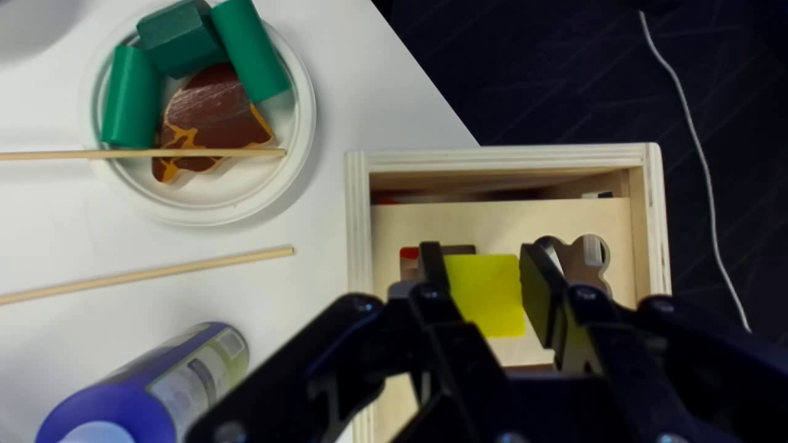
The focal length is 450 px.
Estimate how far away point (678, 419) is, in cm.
7.4
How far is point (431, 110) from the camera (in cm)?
33.4
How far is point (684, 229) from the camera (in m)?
1.24
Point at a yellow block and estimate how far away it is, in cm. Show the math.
Position in the image: (486, 298)
Edges: (481, 255), (491, 338)
Size in the image = √((491 - 481)² + (338 - 255)²) = 84 px
Actual size ≈ 3.2 cm
Distance = focal length × actual size / size in the image = 450 × 3.2 / 84 = 17.1 cm
